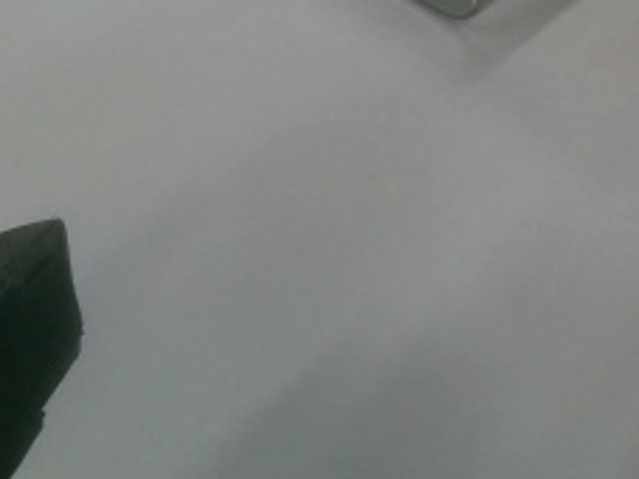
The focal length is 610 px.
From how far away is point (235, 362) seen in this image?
150 mm

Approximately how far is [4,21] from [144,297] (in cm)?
14.3

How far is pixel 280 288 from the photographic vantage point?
6.21 inches

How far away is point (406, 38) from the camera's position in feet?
0.639

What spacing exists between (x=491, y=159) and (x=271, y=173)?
61 mm

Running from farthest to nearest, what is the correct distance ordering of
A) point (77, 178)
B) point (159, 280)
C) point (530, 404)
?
point (77, 178) → point (159, 280) → point (530, 404)

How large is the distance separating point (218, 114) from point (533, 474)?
131mm

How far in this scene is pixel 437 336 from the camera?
146 mm

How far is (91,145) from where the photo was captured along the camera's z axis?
0.627ft

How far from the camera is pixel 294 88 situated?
19.0 cm

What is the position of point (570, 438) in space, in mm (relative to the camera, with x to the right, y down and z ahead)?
(52, 41, 132)

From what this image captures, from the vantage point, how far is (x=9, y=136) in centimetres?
19.8

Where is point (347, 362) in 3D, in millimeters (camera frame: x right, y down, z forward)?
(6, 29, 146)

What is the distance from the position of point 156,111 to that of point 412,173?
8.5cm

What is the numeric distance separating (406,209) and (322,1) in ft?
0.296

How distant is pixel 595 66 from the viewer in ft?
0.585

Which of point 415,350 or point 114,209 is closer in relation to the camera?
point 415,350

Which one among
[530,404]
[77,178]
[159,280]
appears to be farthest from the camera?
[77,178]

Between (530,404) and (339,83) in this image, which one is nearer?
(530,404)

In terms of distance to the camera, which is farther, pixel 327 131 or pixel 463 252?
pixel 327 131

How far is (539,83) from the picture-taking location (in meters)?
0.178

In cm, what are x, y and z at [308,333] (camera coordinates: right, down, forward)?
(-0.3, 2.3, 15.1)

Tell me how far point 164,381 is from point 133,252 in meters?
0.039
